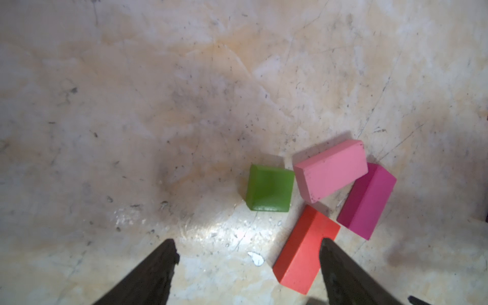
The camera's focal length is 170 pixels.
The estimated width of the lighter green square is 3.3 centimeters.
